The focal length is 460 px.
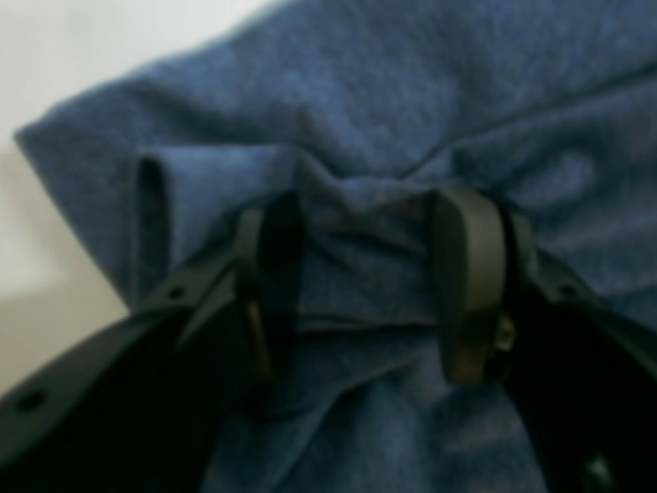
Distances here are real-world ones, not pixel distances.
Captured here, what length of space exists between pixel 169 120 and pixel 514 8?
0.296ft

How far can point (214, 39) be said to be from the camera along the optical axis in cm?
12.4

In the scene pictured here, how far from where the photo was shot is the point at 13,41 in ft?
0.50

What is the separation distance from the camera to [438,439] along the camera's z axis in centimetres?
12.4

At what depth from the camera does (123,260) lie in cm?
13.0

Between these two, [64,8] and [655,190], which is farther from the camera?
[64,8]

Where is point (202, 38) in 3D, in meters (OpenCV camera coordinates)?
(-0.033, -0.056, 0.127)

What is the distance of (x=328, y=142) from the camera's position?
11.5 cm

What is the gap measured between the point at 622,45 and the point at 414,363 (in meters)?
0.10

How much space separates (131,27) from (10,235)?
82mm

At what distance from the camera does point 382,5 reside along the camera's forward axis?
110 millimetres

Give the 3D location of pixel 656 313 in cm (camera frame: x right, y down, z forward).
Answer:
(8.8, 1.8, 11.3)

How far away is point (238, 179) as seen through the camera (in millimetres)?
114

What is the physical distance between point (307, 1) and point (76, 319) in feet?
0.41

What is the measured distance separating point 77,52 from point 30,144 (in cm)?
3.7

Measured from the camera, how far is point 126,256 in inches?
5.09

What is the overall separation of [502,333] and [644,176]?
0.06 meters

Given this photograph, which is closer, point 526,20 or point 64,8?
point 526,20

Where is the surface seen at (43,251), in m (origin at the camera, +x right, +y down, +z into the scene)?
(-0.094, 0.002, 0.162)

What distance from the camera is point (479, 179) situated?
0.11m
